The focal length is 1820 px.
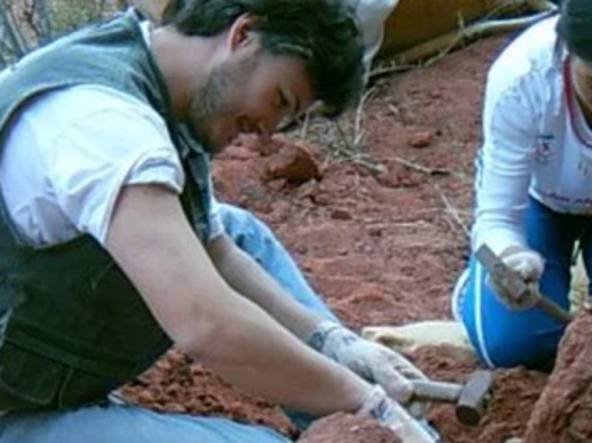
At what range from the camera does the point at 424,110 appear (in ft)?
20.0

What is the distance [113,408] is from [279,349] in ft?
1.84

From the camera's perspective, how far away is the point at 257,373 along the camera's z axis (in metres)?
2.71

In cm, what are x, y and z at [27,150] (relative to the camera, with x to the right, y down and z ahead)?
(-42, -11, 283)

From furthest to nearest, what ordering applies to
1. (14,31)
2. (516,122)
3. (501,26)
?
(501,26) > (14,31) > (516,122)

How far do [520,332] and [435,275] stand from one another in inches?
33.2

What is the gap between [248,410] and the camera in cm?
397

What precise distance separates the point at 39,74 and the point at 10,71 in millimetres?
173

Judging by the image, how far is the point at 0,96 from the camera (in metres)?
2.90

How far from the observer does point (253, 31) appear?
2.90 m

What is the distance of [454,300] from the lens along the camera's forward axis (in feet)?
14.4

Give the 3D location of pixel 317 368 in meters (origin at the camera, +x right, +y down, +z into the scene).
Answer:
(0.03, 0.22, 2.75)

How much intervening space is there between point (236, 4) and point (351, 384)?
63 centimetres

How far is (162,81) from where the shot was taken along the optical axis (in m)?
2.97

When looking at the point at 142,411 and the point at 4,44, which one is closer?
the point at 142,411

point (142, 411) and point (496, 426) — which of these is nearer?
point (142, 411)

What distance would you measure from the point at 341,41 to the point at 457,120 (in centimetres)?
311

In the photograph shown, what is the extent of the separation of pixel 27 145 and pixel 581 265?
200cm

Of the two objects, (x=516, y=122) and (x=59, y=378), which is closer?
(x=59, y=378)

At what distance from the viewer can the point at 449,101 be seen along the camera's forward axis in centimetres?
614

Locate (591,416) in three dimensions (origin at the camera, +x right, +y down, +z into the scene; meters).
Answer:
(0.47, 0.31, 2.88)

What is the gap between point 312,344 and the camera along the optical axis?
3367 millimetres

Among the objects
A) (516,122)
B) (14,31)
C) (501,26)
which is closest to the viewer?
(516,122)
